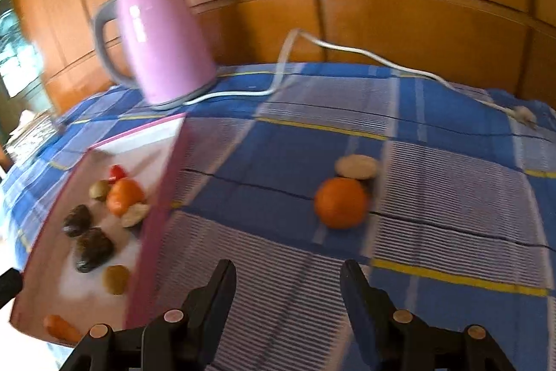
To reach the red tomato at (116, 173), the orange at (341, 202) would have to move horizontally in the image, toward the left.
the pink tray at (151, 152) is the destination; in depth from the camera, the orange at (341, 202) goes farther
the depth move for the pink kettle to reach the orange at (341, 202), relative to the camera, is closer
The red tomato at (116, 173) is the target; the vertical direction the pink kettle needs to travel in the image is down.
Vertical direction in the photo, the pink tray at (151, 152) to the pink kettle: up.
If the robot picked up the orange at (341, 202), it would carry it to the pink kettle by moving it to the left in the frame.
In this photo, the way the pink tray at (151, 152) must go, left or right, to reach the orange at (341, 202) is right.
